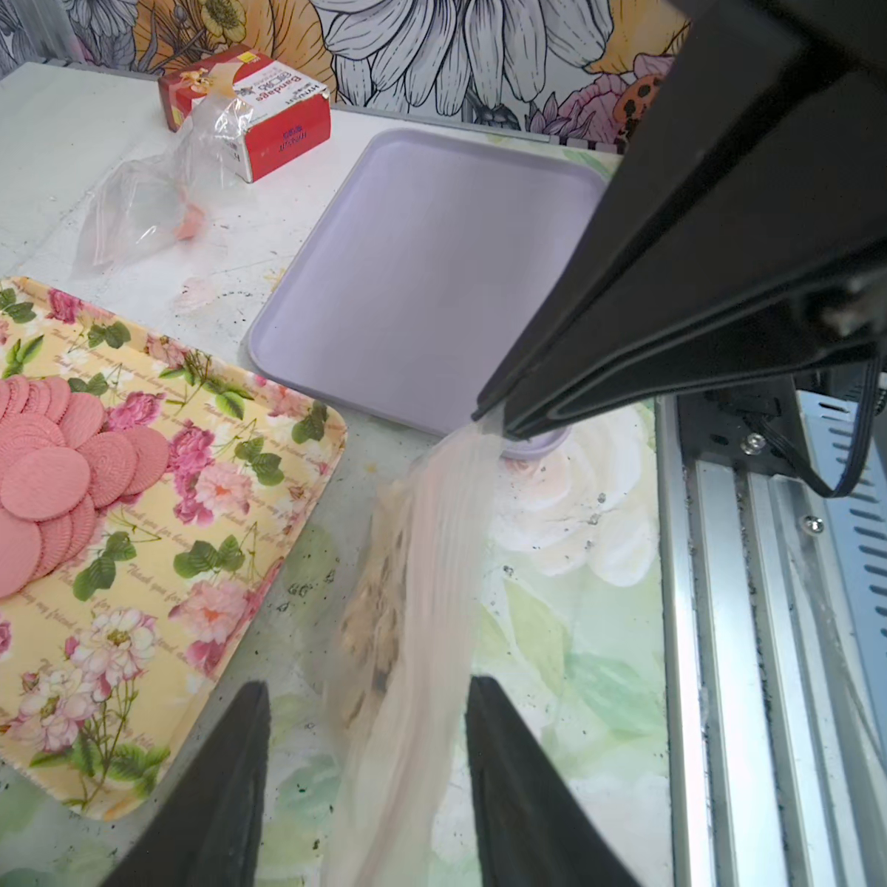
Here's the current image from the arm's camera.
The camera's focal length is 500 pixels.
Input: how far do the fingers have to go forward to get to the lilac tray @ 415,267
Measure in meters.
Output: approximately 0.346 meters
Input: how far do the fingers have to go forward to get to the floral tray @ 138,615
Measure in meters.
Output: approximately 0.126 meters
Input: How do I reposition the tool tip sideways and up or down so it's aimed at the lilac tray @ 415,267? Measure in meters.
Output: 0.034 meters to the right, 0.016 meters up
Input: How far left/right must the TCP travel to sit in line with the floral tray @ 138,615? Measure in meters.
Output: 0.121 meters to the left
